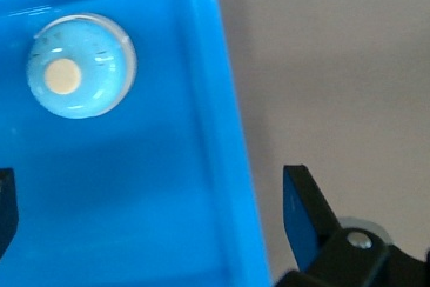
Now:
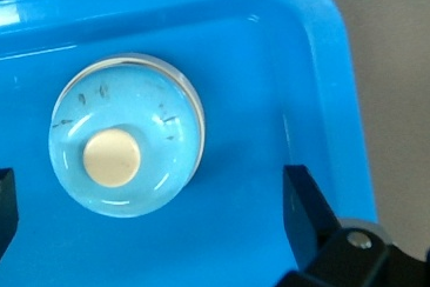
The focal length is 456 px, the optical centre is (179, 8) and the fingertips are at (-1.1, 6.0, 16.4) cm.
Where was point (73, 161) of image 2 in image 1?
[38, 78]
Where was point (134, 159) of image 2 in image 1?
[77, 77]
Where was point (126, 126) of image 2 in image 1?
[72, 57]
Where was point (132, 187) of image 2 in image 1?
[76, 95]
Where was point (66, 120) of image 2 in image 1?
[35, 54]
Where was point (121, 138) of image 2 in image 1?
[68, 64]
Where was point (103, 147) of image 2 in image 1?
[57, 70]
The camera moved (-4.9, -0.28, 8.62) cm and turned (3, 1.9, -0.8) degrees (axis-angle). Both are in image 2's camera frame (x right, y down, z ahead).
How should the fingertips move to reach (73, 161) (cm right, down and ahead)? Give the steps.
Same point in image 1: (38, 78)
Lens distortion: small
Corrected for the turn = (38, 78) rotated by (-3, -1.9, 0.8) degrees = (19, 101)
Shift in y = 101 - 161 = -60 px
Pixels from centre = 101 - 8 = 93 px
Depth = (focal length · move down - pixels from centre · move ahead) / shift = (456 · (-0.28) - 93 · 8.62) / (-60) = (-127.68 - 801.66) / (-60) = -929.34 / (-60) = 15.5 cm
Right of the camera = (x - centre x) · depth / focal length = (73 - 179) · 15.5 / 456 = -3.6 cm
Down from the camera = (y - centre y) · depth / focal length = (161 - 8) · 15.5 / 456 = 5.2 cm
Offset = (right, down, depth) - fingertips = (-3.6, 5.2, 15.5) - (-1.1, 6.0, 16.4) = (-2.5, -0.8, -0.9) cm
Is that point where the fingertips would close? maybe
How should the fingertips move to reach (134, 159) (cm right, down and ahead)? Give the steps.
Same point in image 1: (77, 77)
Lens distortion: small
Corrected for the turn = (77, 77) rotated by (-3, -1.9, 0.8) degrees = (59, 101)
Shift in x = 59 - 134 = -75 px
Pixels from centre = 59 - 179 = -120 px
Depth = (focal length · move right - pixels from centre · move ahead) / shift = (456 · (-4.9) - (-120) · 8.62) / (-75) = (-2234.4 - (-1034.4)) / (-75) = -1200 / (-75) = 16.0 cm
Right of the camera = (x - centre x) · depth / focal length = (134 - 179) · 16.0 / 456 = -1.6 cm
Down from the camera = (y - centre y) · depth / focal length = (159 - 8) · 16.0 / 456 = 5.3 cm
Offset = (right, down, depth) - fingertips = (-1.6, 5.3, 16.0) - (-1.1, 6.0, 16.4) = (-0.5, -0.7, -0.4) cm
Is that point where the fingertips would close? yes
